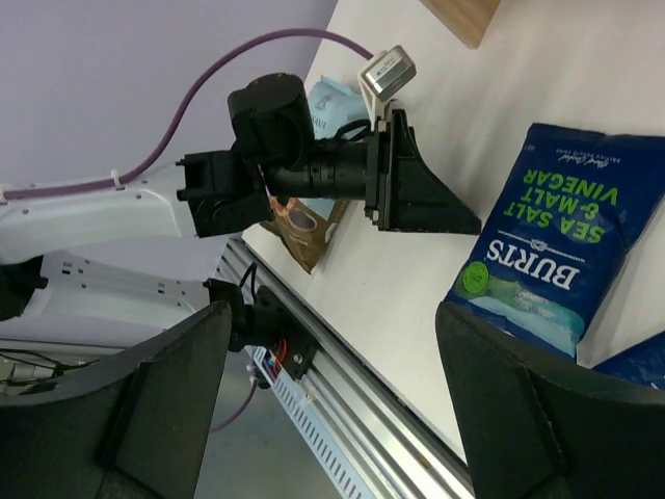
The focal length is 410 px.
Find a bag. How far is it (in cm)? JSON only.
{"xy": [580, 197], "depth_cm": 32.8}
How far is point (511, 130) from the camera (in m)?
0.423
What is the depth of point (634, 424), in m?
0.051
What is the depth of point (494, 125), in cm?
44.1
